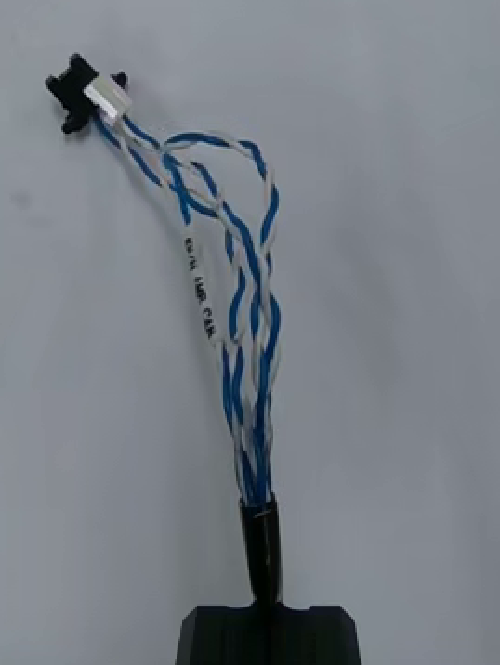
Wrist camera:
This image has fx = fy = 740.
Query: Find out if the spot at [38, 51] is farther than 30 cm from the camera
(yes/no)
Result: no
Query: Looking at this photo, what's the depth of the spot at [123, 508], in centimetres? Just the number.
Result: 14.8
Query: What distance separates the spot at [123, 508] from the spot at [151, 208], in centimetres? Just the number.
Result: 5.9
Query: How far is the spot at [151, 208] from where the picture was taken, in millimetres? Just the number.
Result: 140
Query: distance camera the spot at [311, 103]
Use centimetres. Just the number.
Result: 13.5
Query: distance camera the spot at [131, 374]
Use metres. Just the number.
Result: 0.144
